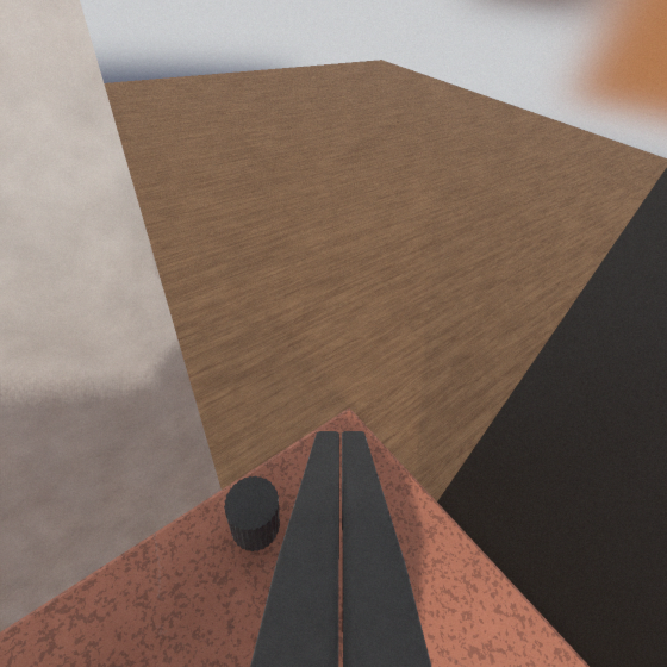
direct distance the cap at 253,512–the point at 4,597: 0.8 m
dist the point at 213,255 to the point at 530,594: 1.7 m
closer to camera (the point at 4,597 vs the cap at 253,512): The cap at 253,512
